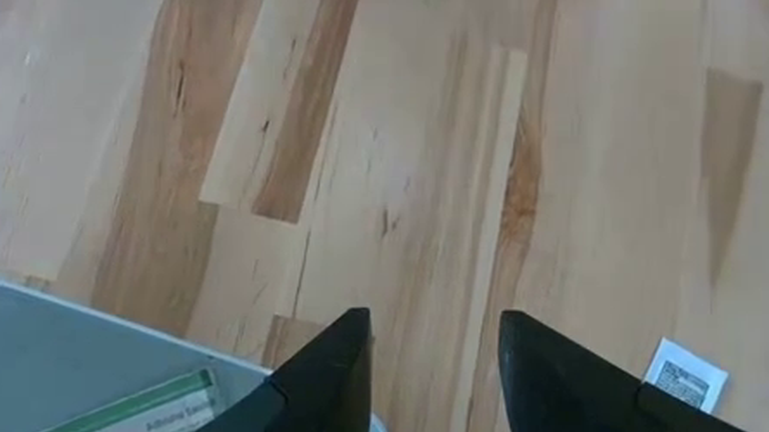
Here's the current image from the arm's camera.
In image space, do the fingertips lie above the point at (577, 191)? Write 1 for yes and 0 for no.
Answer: 0
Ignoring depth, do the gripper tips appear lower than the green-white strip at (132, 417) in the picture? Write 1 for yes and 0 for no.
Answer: 0
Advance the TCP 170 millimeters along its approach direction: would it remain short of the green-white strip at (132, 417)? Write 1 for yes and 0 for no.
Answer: 0
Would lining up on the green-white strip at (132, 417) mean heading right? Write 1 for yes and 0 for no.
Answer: 0
